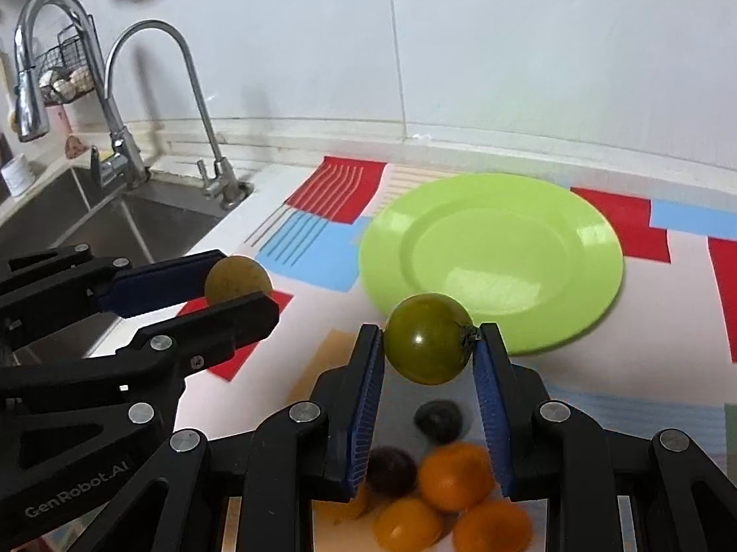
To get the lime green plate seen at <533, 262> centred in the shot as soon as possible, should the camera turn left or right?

right

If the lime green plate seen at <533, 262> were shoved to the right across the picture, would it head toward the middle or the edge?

the edge

